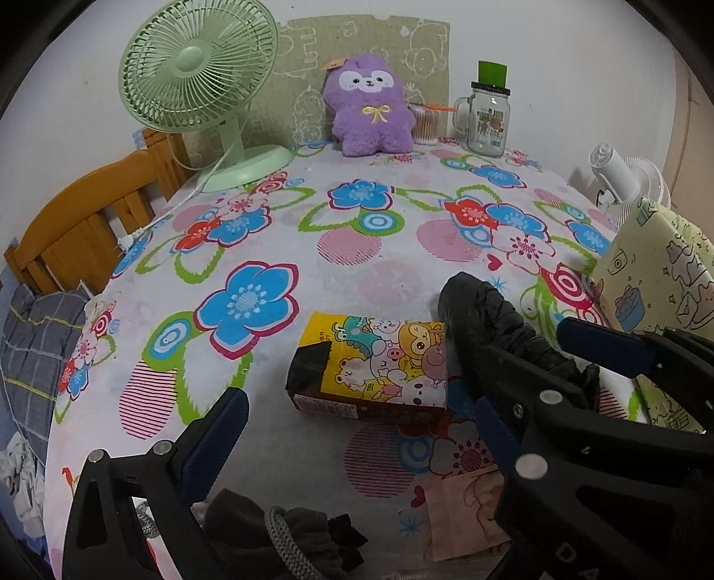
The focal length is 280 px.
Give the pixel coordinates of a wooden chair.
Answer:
[85,223]

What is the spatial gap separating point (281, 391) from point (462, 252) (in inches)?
6.85

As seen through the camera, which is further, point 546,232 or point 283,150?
point 283,150

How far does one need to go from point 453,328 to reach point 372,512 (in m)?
0.099

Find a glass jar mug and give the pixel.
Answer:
(486, 118)

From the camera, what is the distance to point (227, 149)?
35.1 centimetres

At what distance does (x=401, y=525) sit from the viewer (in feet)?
0.312

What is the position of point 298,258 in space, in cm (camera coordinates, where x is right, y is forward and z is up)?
(-5.0, 21.8, 4.4)

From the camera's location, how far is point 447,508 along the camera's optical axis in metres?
0.092

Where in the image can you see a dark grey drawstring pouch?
(286, 536)

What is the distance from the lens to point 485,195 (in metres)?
0.287

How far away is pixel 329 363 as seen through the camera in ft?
0.418

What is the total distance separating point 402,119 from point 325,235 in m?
0.288

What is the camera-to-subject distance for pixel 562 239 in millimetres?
229

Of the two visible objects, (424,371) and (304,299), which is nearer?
(424,371)

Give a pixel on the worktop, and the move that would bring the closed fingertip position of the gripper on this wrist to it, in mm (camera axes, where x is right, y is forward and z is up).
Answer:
[277,210], offset (-91, 150, 147)

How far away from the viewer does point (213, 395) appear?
0.464 ft

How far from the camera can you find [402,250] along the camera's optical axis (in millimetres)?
217

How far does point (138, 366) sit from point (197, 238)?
15.7cm

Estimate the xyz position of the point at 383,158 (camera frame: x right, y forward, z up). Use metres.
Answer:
(0.036, 0.378, 0.237)

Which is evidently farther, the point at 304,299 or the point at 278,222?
the point at 278,222

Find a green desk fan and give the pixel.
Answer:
(201,80)

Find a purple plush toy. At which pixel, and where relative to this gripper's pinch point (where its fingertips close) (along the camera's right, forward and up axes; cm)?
(370,107), offset (1.6, 21.1, 35.3)
